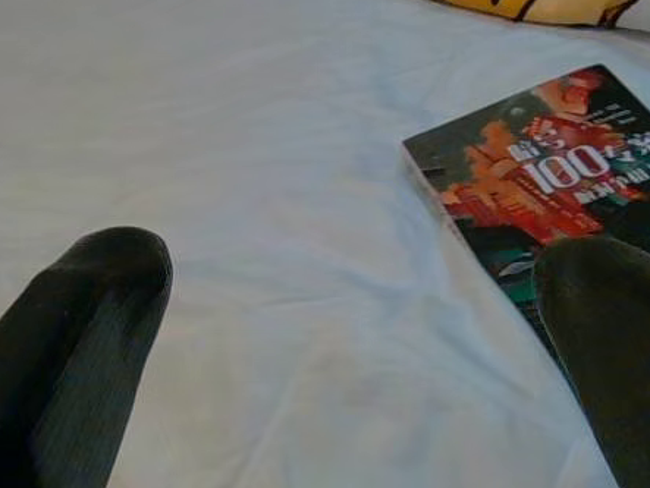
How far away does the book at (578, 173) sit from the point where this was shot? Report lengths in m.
0.335 meters.
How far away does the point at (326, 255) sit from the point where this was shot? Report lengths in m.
0.336 meters.
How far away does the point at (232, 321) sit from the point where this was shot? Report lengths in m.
0.320 meters.
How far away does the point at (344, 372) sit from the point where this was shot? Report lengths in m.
0.288 meters.
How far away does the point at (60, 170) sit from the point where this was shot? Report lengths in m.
0.454 meters.
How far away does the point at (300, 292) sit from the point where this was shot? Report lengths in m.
0.323 meters.
